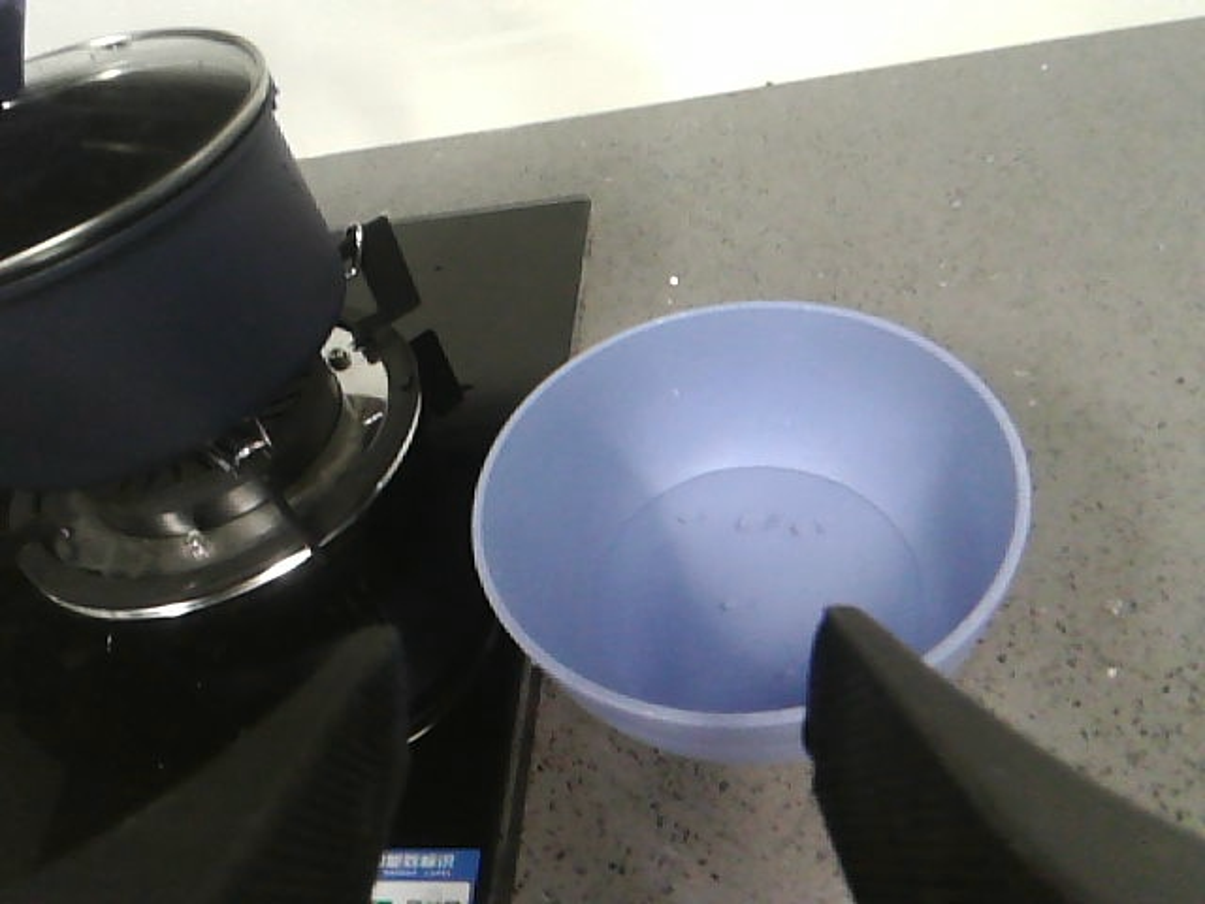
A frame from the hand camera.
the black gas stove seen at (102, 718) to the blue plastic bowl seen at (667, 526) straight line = 20.5 centimeters
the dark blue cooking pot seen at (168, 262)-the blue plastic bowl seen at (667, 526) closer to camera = the dark blue cooking pot
